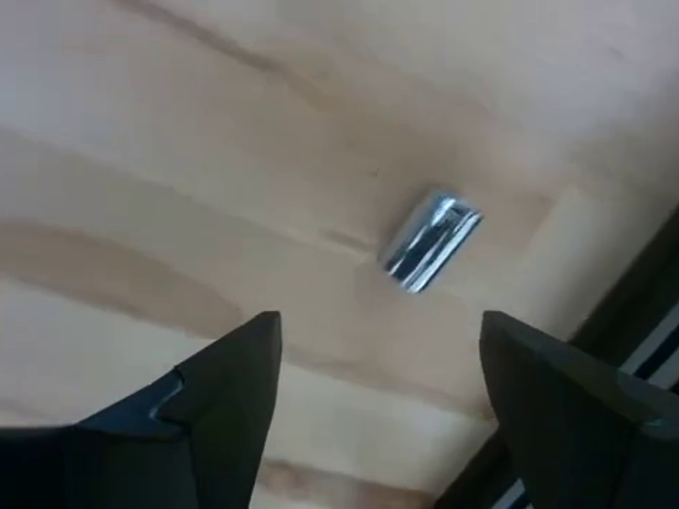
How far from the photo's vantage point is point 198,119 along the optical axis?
4.48 inches

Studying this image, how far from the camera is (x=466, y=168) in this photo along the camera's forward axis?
0.126 metres

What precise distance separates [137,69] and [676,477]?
0.123 metres

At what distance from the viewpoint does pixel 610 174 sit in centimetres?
13.0

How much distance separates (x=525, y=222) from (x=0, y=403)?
17.4 centimetres

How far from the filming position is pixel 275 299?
14.0 centimetres

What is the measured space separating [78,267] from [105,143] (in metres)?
0.038

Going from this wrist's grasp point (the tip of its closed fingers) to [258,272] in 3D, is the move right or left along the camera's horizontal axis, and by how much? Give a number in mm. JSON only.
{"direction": "left", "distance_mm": 37}

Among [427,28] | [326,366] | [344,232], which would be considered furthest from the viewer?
[326,366]

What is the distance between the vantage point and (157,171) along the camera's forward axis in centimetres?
11.9

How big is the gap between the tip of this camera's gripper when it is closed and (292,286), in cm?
4.1

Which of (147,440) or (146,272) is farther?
(146,272)

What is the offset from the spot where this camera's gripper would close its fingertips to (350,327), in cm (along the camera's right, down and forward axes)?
(-1.0, 0.6, 3.8)

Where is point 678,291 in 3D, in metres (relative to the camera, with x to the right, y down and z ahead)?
(0.101, 0.011, 0.133)

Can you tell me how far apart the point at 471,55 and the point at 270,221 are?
6.7cm

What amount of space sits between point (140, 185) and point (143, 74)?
2.8 centimetres

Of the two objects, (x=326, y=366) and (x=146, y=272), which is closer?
(x=146, y=272)

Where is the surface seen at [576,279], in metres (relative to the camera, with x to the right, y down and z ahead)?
(0.077, 0.008, 0.146)

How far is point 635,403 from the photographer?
0.063 metres

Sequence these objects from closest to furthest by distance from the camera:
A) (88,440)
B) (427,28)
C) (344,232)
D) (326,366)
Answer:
(88,440) → (427,28) → (344,232) → (326,366)

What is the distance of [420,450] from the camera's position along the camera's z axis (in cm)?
17.7

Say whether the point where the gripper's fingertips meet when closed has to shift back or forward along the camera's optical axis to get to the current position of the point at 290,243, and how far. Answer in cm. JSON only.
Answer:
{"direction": "forward", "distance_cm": 2.3}

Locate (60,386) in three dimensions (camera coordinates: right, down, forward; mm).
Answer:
(-89, 42, 149)

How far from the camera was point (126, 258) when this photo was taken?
5.10 inches

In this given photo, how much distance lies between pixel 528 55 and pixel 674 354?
102 millimetres

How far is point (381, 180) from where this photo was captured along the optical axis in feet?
0.411

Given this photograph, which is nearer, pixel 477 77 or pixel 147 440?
pixel 147 440
